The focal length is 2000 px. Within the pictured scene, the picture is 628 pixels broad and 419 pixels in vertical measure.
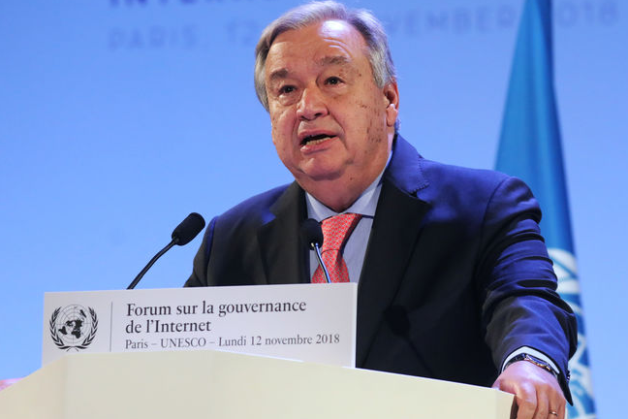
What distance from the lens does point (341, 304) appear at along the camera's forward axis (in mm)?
3260

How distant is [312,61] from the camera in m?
5.18

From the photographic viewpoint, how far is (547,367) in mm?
3576

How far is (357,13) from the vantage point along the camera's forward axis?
5.36m

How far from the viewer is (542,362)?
360 cm

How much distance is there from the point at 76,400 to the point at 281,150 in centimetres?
229

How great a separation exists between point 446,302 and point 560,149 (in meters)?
2.71

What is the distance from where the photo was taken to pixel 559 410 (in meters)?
3.36

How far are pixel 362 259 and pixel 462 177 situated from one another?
356 millimetres

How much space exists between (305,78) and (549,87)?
237cm

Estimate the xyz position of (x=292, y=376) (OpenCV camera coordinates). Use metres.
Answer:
(-0.03, 0.26, 3.09)

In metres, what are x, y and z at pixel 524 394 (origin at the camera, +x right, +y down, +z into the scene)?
(0.34, 0.30, 3.26)

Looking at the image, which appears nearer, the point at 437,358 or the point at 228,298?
the point at 228,298

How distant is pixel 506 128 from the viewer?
7478 mm

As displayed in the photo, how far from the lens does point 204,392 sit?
2.98 m

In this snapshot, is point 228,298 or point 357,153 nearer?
point 228,298

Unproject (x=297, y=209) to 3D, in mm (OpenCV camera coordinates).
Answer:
(-46, 1, 5367)

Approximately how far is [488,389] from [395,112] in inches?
98.0

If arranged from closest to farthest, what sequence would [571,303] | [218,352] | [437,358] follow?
[218,352], [437,358], [571,303]

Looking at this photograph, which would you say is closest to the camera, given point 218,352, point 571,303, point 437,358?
point 218,352

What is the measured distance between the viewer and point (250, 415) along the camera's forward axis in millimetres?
3032

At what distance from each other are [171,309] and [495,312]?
3.79 feet
